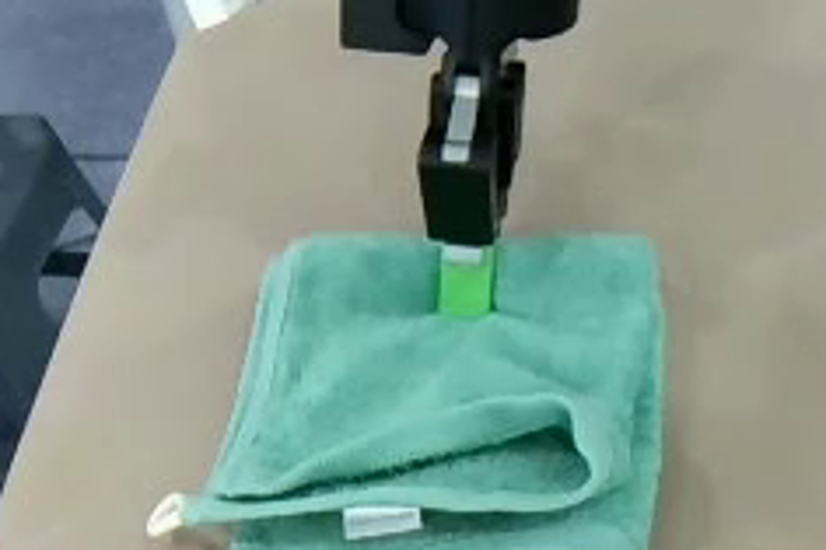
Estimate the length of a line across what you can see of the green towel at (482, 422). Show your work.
Real size ≈ 17.9 cm
Edge pixels: (232, 422), (659, 422)
Size in pixels = 659 − 232 = 427 px
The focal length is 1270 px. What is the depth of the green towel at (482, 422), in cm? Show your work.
Depth = focal length × real size ÷ size in pixels = 1270 × 17.9 ÷ 427 = 53.2 cm
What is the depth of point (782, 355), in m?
0.54
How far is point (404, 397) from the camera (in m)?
0.52
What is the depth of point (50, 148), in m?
1.39
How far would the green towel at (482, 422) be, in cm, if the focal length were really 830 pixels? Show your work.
Depth = focal length × real size ÷ size in pixels = 830 × 17.9 ÷ 427 = 34.8 cm
